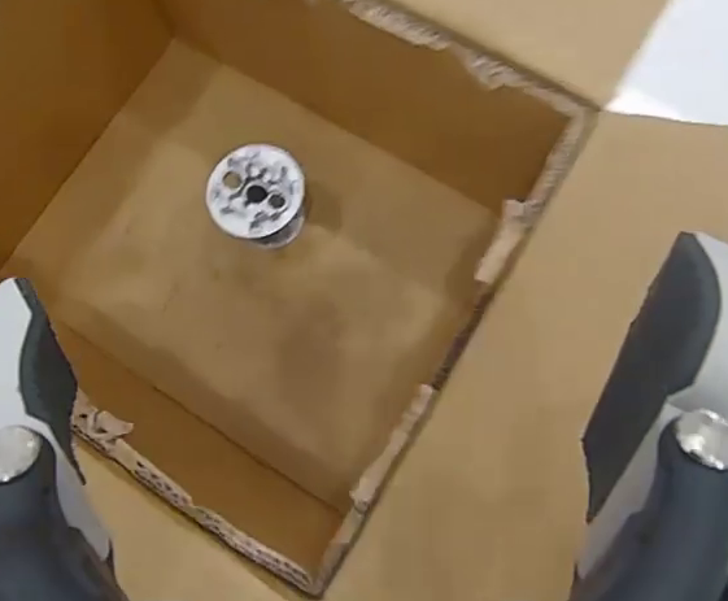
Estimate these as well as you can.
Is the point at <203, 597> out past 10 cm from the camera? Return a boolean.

true

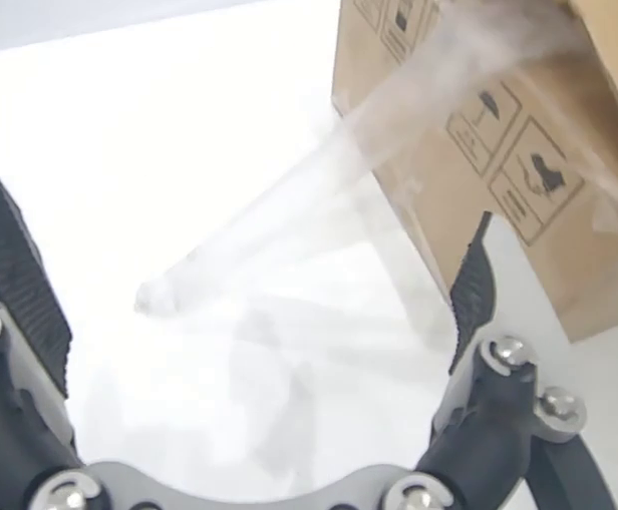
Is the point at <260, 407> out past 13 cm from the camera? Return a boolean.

true

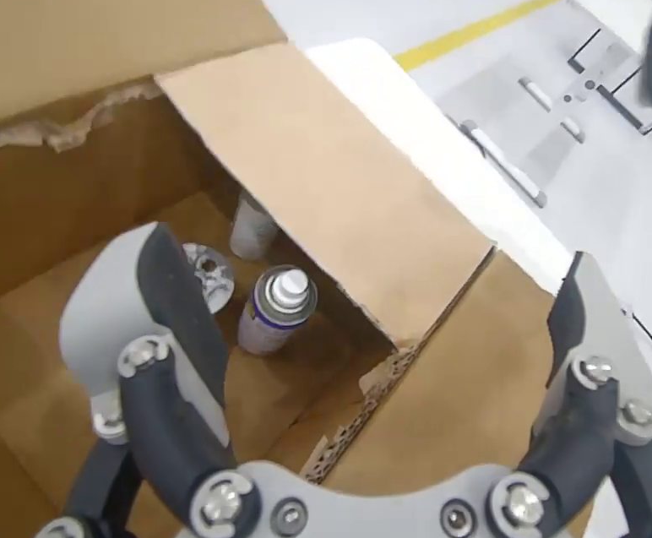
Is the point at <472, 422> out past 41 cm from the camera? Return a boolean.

false

